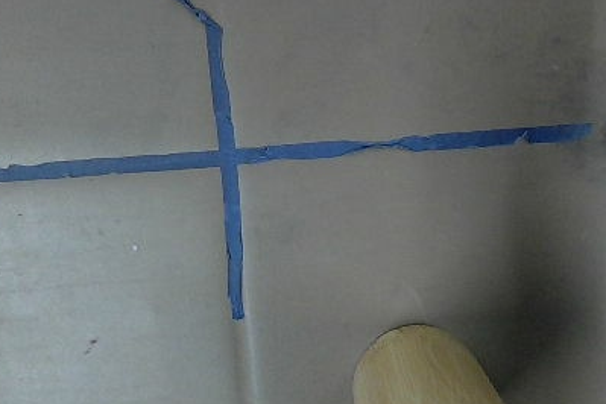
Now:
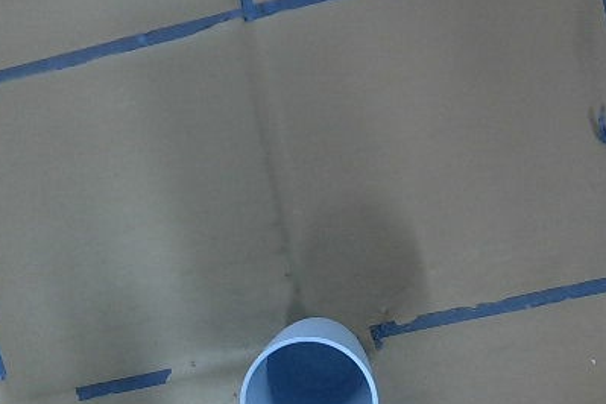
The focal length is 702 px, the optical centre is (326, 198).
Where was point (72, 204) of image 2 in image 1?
out of view
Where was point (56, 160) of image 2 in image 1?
out of view
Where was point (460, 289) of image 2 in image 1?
out of view
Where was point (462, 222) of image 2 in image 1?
out of view
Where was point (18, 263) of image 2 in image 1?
out of view
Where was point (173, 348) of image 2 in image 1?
out of view
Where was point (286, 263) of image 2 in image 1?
out of view
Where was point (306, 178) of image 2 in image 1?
out of view
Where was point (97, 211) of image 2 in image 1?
out of view
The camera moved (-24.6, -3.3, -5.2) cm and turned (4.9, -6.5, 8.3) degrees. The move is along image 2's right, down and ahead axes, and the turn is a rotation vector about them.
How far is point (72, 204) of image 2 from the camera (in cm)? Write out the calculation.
Match in image 1: out of view, so can't triangulate
Depth ≈ 51.0 cm
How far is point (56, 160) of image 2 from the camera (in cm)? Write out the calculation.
Match in image 1: out of view, so can't triangulate
Depth ≈ 50.8 cm
